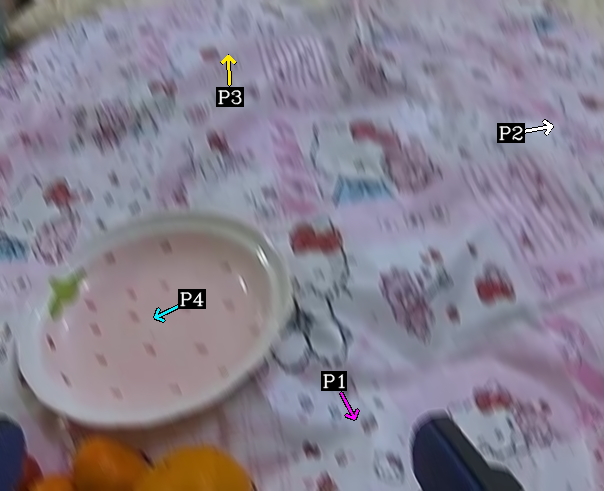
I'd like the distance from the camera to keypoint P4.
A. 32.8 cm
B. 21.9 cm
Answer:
A
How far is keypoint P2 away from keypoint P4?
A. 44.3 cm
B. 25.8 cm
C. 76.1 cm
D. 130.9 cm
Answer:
A
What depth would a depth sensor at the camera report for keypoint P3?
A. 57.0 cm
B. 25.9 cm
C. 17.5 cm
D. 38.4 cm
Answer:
A
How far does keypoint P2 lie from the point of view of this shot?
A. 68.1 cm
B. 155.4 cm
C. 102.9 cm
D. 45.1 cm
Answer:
D
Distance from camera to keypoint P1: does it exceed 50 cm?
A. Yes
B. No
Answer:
B
